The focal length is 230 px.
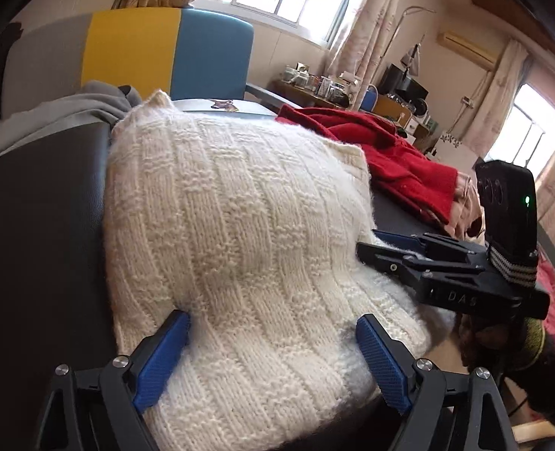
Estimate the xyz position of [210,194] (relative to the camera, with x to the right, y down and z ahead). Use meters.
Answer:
(-0.035, -0.016, 0.117)

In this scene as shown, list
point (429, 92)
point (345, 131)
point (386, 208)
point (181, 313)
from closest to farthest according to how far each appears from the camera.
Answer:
point (181, 313) → point (386, 208) → point (345, 131) → point (429, 92)

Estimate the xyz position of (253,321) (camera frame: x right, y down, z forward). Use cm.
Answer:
(-1.3, 5.2, 11.8)

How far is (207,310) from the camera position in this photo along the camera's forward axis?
0.11 meters

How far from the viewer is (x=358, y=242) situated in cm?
17.2

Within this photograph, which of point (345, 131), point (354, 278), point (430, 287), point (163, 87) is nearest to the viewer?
point (430, 287)

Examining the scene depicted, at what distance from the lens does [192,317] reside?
111 mm

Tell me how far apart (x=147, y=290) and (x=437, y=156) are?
3142 mm

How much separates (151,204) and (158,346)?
7.0cm

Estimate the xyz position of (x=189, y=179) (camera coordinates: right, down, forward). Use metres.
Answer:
(-0.046, -0.025, 0.115)

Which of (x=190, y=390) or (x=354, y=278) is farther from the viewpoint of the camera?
(x=354, y=278)

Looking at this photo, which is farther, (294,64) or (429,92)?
(429,92)

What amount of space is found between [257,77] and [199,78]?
0.60m

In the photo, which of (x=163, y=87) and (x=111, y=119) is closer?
(x=111, y=119)

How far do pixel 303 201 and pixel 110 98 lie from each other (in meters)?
0.76

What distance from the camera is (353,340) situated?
0.389 ft

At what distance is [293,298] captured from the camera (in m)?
0.13

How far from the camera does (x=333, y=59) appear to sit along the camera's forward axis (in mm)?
1353

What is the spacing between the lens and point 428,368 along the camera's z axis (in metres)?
0.06

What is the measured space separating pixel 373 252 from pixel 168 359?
0.501 feet

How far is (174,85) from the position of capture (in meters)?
0.75

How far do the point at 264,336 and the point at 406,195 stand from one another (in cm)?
38.2

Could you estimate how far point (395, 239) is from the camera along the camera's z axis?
0.20 m
